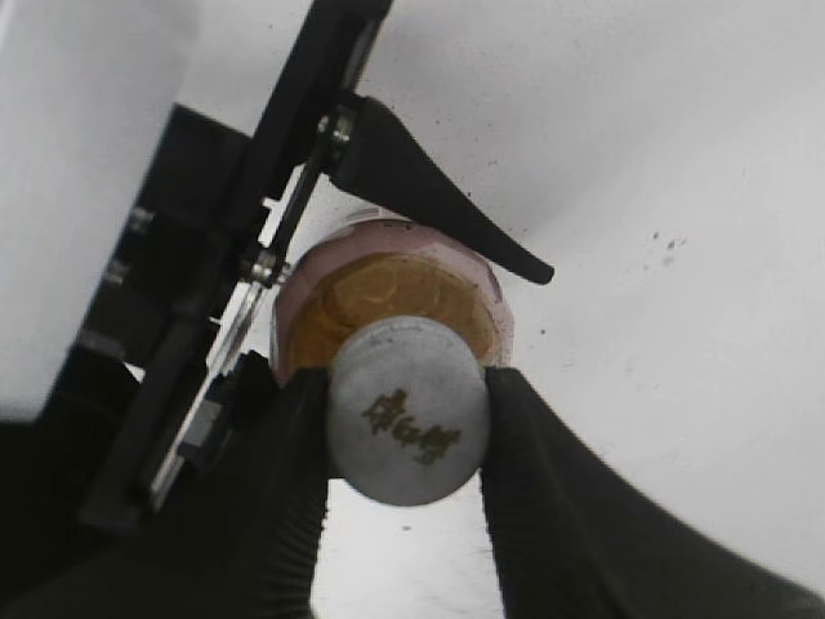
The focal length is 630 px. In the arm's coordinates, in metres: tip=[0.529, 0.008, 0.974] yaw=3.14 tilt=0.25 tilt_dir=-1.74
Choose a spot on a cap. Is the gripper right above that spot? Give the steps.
Cap: pixel (409, 427)
Going straight down, the gripper lands at: (409, 418)
Error right in the picture: about -0.001 m
Error up in the picture: about 0.004 m
Picture right, in the arm's axes = (cos(yaw), sin(yaw)) = (cos(3.14), sin(3.14)) = (-1.000, 0.002)
Picture up, in the arm's axes = (-sin(yaw), cos(yaw)) = (-0.002, -1.000)
Move = error right * picture right + error up * picture up = -0.001 * (-1.000, 0.002) + 0.004 * (-0.002, -1.000) = (0.001, -0.004) m
Goal = tip + move = (0.529, 0.008) + (0.001, -0.004) = (0.530, 0.004) m
Length of the move = sqrt(0.001^2 + (-0.004)^2) = 0.004 m
Lined up (within 0.02 m)? 0.004 < 0.02, so yes
